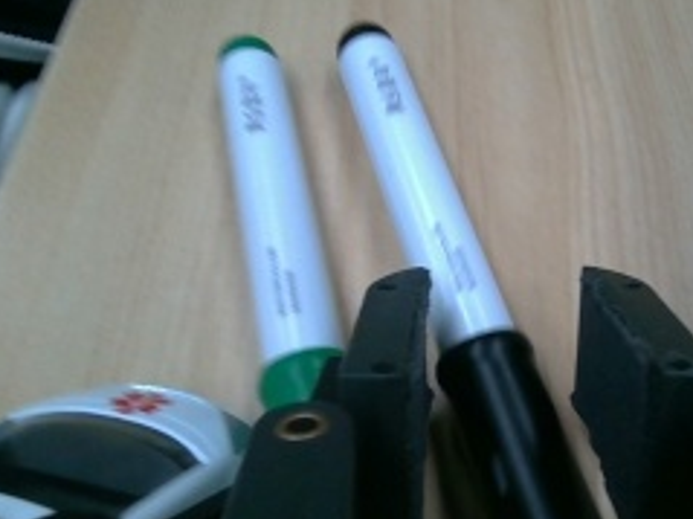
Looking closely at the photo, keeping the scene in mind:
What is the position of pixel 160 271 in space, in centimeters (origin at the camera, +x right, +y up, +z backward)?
(-3.8, -0.3, -14.1)

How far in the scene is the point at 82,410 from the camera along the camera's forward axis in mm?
100

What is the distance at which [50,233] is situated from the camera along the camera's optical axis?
153 mm

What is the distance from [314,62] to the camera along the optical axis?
168 mm

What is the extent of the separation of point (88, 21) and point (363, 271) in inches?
4.69

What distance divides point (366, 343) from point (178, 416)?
0.041 m

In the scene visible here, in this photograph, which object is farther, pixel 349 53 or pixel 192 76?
pixel 192 76

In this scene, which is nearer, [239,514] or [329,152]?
[239,514]

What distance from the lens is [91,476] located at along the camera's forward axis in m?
0.087

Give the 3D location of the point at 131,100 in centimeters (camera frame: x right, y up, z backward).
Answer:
(-5.3, 4.0, -17.2)

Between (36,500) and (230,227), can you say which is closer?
(36,500)

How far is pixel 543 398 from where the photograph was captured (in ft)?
0.285

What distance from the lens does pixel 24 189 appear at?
6.36 inches

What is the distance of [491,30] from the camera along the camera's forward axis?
0.163m

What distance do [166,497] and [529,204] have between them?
0.090 metres

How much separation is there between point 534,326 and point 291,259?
4.7 cm

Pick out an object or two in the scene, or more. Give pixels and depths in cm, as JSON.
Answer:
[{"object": "black-capped marker", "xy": [447, 276], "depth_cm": 10.0}, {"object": "green-capped marker", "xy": [276, 233], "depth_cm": 12.1}]

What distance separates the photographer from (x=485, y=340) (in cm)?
9.1
